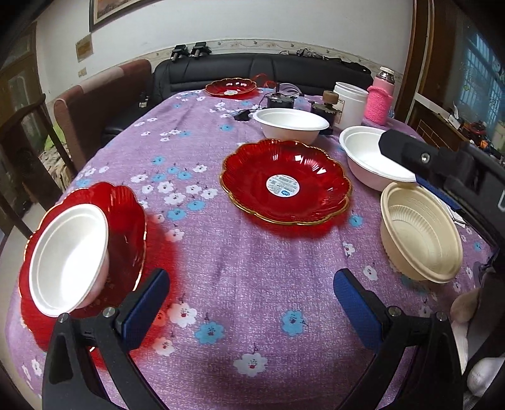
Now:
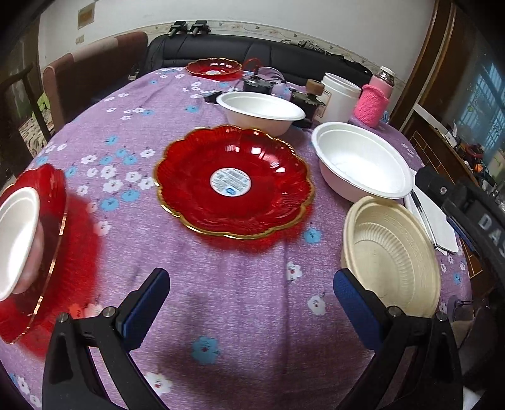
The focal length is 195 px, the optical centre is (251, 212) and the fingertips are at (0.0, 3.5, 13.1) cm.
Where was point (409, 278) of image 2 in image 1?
[437, 247]
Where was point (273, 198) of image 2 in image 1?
[320, 195]
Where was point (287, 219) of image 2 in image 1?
[337, 207]
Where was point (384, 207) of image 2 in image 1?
[406, 190]
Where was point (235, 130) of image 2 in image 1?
[275, 142]
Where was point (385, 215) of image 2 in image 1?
[408, 197]
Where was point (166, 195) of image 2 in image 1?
[238, 198]
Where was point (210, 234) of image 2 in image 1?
[285, 224]
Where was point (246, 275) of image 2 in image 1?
[314, 255]
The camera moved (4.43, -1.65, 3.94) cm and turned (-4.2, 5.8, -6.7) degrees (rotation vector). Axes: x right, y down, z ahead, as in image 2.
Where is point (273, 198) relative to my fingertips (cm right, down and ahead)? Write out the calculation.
Match in image 1: (320, 195)
Lens distortion: too large to triangulate
Depth: about 20.9 cm
Right of the camera = (x - centre x) * depth / focal length = (273 - 251) * 20.9 / 195 = 2.4 cm
Down from the camera = (y - centre y) * depth / focal length = (198 - 212) * 20.9 / 195 = -1.5 cm
Offset = (right, down, depth) - fingertips = (2.4, -1.5, 20.9) - (0.0, 3.5, 13.1) = (2.4, -5.0, 7.8) cm
Would the fingertips close on that exact spot? no
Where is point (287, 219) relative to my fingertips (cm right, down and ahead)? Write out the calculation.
Match in image 1: (337, 207)
Lens distortion: too large to triangulate
Depth: about 16.9 cm
Right of the camera = (x - centre x) * depth / focal length = (287 - 251) * 16.9 / 195 = 3.1 cm
Down from the camera = (y - centre y) * depth / focal length = (219 - 212) * 16.9 / 195 = 0.6 cm
Offset = (right, down, depth) - fingertips = (3.1, 0.6, 16.9) - (0.0, 3.5, 13.1) = (3.1, -2.9, 3.8) cm
Would the fingertips close on that exact spot? no
